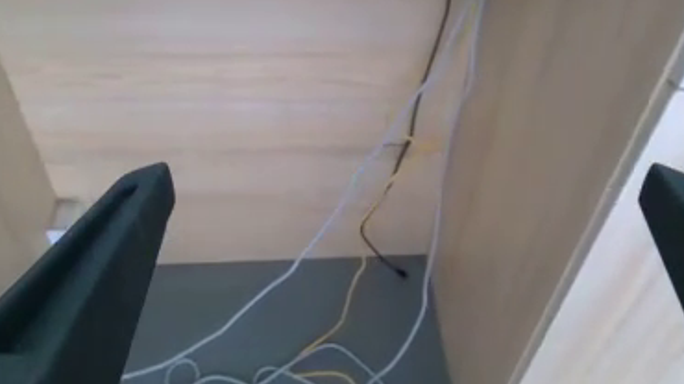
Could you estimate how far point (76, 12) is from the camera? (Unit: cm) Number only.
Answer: 89.4
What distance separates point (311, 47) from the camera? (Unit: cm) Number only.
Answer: 95.5
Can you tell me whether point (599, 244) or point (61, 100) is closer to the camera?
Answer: point (599, 244)
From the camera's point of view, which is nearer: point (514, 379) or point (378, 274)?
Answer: point (514, 379)
